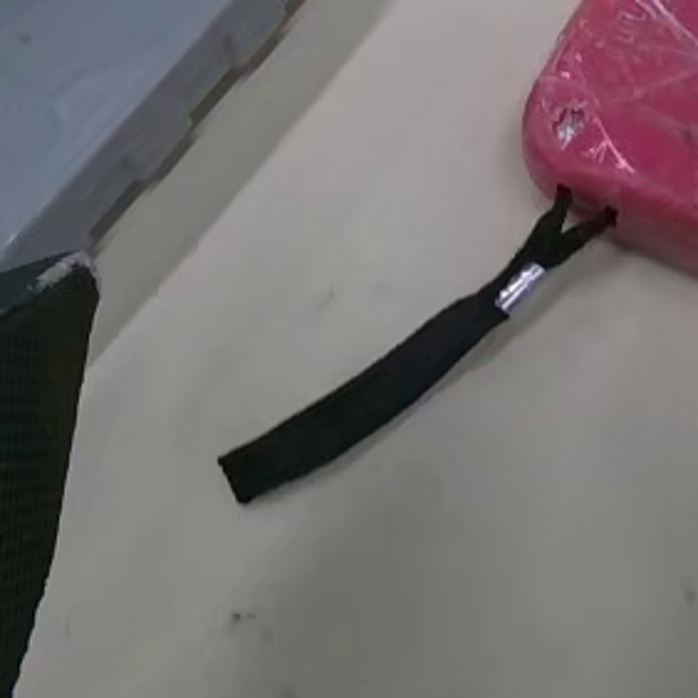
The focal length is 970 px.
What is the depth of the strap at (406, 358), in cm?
14.2
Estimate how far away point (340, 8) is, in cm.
17.3
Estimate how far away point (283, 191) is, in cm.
16.0
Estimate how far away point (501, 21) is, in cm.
16.8
